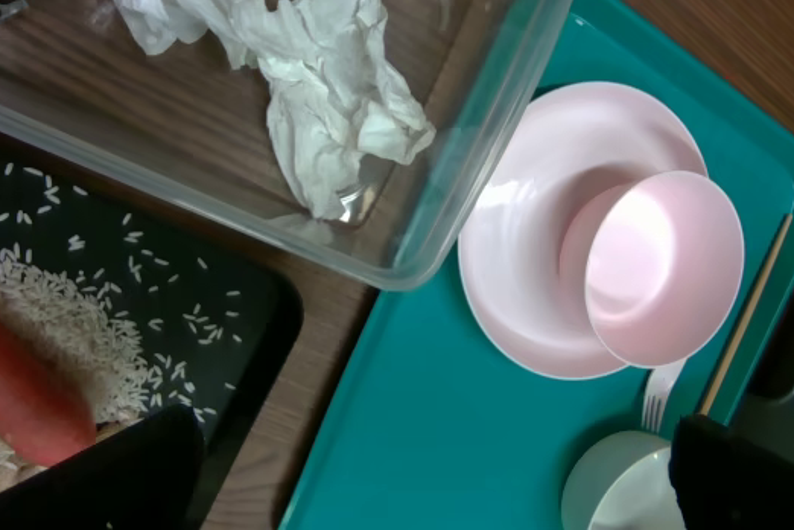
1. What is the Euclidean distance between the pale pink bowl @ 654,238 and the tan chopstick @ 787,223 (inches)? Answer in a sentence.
I get 5.2 inches.
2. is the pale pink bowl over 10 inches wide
no
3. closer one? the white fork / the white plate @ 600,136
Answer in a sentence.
That would be the white plate.
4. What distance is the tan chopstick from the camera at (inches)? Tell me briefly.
Roughly 15.2 inches.
